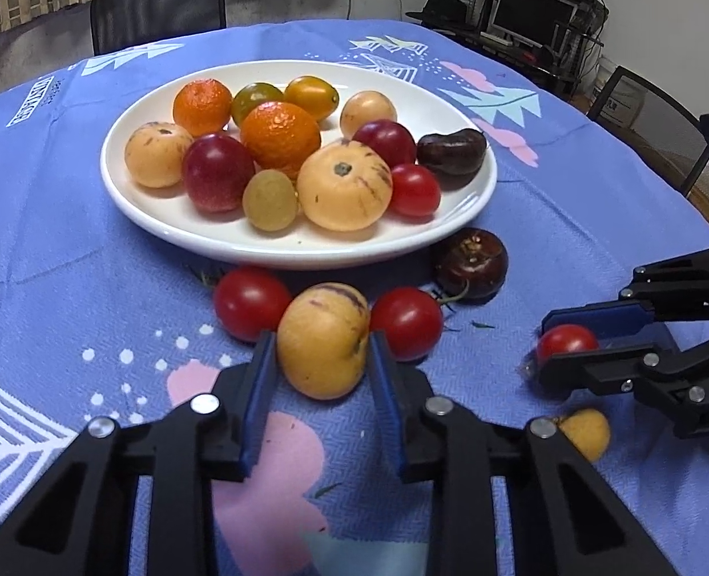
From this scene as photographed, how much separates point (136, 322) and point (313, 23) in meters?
0.598

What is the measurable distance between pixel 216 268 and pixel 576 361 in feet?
0.539

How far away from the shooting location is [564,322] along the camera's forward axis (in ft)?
0.484

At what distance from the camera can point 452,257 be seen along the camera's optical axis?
16.3 centimetres

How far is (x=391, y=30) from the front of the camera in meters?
0.490

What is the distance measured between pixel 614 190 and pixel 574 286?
17.9 centimetres

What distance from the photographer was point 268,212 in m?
0.156

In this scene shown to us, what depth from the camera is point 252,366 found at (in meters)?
0.096

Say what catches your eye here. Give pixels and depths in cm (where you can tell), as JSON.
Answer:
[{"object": "white plate", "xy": [464, 206]}, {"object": "black chair", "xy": [158, 9], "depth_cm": 66.0}]

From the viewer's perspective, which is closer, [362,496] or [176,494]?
[176,494]

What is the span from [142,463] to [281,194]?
127 mm

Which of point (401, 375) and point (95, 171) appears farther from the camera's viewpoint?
point (95, 171)

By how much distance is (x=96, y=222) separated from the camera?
0.162 metres

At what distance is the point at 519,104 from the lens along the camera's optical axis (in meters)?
0.368

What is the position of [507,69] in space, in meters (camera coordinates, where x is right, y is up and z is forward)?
(0.244, 0.322, 0.423)

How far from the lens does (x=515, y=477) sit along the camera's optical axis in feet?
0.233

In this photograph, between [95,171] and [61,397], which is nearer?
[61,397]

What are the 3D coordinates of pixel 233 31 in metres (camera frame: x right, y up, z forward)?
(-0.185, 0.403, 0.420)
